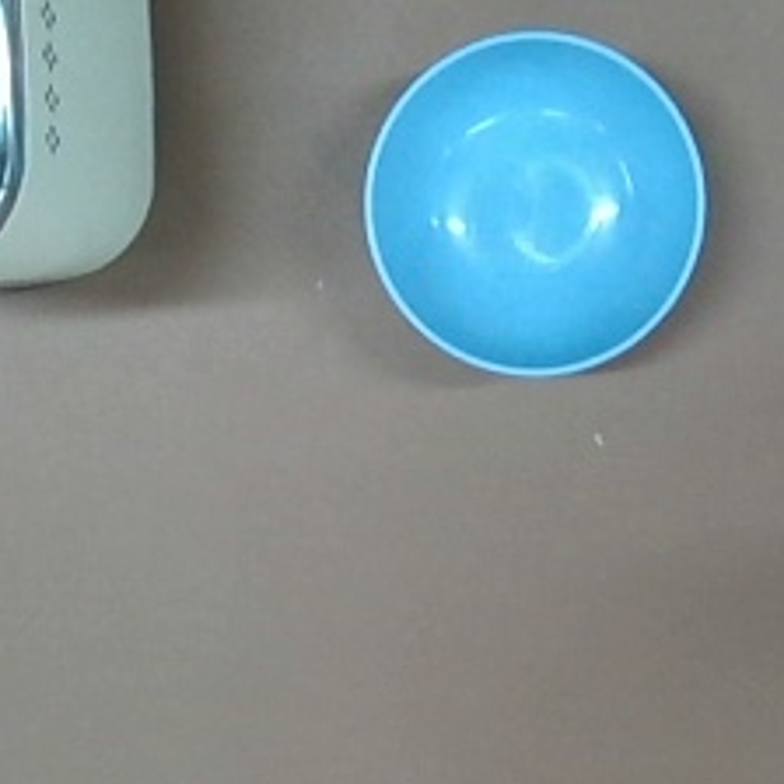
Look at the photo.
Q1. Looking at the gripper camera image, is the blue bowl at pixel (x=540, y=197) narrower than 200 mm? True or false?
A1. True

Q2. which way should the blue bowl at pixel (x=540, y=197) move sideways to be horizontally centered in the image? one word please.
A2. left

